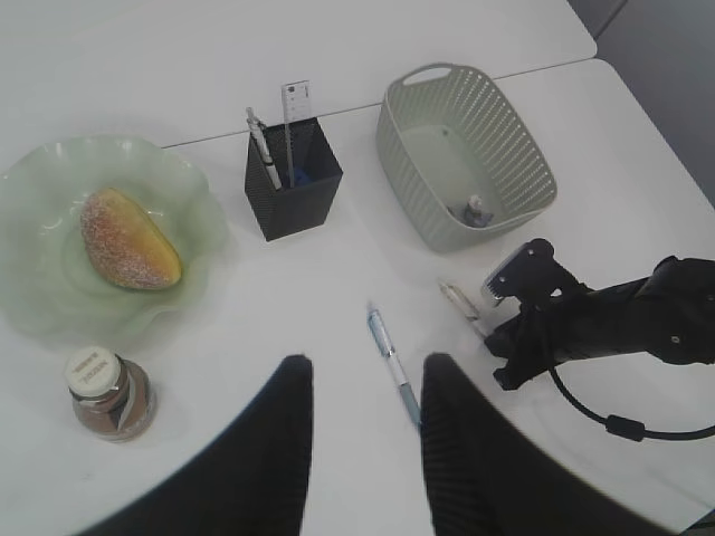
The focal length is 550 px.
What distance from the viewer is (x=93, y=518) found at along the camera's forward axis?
471mm

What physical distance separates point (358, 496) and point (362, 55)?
57.1cm

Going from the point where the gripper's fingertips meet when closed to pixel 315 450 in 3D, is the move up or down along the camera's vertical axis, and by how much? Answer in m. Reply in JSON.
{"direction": "down", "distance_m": 0.163}

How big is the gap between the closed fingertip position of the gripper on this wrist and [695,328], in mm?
324

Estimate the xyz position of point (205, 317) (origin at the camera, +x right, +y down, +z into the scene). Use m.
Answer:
(-0.159, 0.070, 0.567)

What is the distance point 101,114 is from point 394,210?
362 millimetres

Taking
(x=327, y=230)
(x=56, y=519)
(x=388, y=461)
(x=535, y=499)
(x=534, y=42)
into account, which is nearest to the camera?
(x=535, y=499)

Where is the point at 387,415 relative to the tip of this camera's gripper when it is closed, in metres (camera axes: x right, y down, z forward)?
(0.026, 0.139, 0.445)

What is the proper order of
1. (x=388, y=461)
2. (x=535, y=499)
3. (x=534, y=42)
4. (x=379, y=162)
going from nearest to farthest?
(x=535, y=499) → (x=388, y=461) → (x=379, y=162) → (x=534, y=42)

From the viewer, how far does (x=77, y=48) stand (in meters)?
0.675

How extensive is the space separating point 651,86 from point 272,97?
27.98 inches

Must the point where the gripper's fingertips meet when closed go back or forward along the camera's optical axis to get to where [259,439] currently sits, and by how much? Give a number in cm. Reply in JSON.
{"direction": "back", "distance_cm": 3.7}

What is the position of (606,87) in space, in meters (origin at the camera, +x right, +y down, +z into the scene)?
(0.389, -0.256, 0.875)

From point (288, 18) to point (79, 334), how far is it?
1.656 feet

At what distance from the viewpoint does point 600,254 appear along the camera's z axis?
28.58 inches

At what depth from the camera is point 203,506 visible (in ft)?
0.219

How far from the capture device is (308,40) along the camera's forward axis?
769 mm

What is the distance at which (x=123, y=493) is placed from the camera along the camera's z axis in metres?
0.484

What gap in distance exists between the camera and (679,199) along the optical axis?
804 millimetres

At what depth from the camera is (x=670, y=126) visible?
0.988m

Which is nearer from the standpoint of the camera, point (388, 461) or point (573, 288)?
point (573, 288)

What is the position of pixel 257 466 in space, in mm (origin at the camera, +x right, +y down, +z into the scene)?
(-14, 30, 77)

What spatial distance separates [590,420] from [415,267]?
257mm

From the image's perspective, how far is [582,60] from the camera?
0.889 m

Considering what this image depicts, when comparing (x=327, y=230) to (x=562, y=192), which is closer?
(x=327, y=230)

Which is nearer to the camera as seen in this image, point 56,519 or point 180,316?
point 56,519

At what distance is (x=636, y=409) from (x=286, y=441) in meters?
0.659
